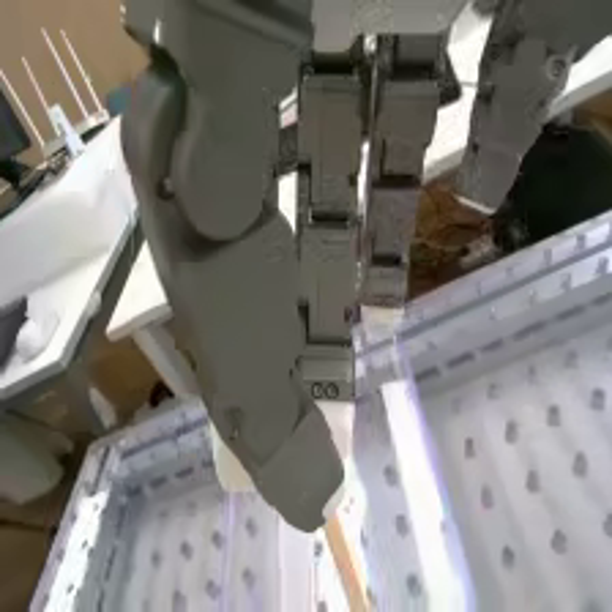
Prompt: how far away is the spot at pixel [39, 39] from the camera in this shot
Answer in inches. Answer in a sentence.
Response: It's roughly 90.5 in from the lens.

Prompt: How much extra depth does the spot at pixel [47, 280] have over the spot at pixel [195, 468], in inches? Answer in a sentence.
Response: I'd say 22.9 in.

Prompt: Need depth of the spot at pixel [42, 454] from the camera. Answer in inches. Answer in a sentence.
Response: That's 62.8 in.

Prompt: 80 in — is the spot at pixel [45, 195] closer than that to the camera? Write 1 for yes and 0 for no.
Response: 1

